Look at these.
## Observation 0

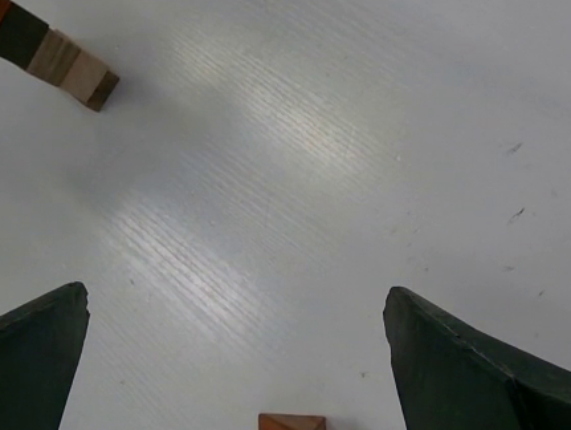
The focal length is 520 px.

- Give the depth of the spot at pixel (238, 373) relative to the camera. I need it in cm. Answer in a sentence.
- The camera is separated from the spot at pixel (238, 373) by 32.2 cm.
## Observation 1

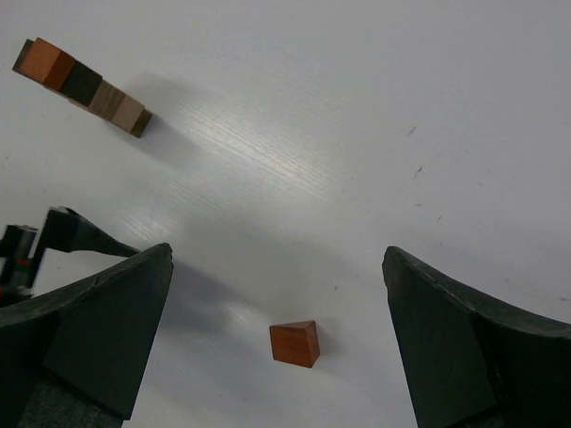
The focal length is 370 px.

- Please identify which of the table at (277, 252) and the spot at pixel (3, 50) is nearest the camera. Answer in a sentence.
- Of the table at (277, 252) and the spot at pixel (3, 50), the shallower in depth is the table at (277, 252).
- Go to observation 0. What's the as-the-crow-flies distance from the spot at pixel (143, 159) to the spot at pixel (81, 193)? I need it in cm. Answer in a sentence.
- Going straight from the spot at pixel (143, 159) to the spot at pixel (81, 193) covers 5.5 cm.
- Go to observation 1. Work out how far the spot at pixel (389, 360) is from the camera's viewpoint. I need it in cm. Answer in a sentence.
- The spot at pixel (389, 360) has a depth from the camera of 30.4 cm.
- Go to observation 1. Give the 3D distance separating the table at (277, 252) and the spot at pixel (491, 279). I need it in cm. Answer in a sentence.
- The straight-line distance between the table at (277, 252) and the spot at pixel (491, 279) is 17.8 cm.
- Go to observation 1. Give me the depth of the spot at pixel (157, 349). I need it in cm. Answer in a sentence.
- The range from the camera to the spot at pixel (157, 349) is 35.8 cm.
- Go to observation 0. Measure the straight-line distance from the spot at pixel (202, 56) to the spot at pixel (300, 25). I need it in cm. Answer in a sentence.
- The spot at pixel (300, 25) lies at a distance from the spot at pixel (202, 56) of about 6.9 cm.
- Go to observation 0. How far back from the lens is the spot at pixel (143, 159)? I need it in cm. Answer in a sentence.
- The spot at pixel (143, 159) sits 35.6 cm from the camera.
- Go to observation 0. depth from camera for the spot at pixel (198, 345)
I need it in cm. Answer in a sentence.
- The spot at pixel (198, 345) lies at roughly 33.1 cm from the camera.
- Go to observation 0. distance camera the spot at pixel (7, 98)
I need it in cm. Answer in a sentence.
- The camera depth at the spot at pixel (7, 98) is 39.5 cm.
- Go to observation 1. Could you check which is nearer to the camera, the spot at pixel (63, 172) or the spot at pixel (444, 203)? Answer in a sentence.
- In the comparison between the spot at pixel (63, 172) and the spot at pixel (444, 203), the closer to the camera is the spot at pixel (444, 203).
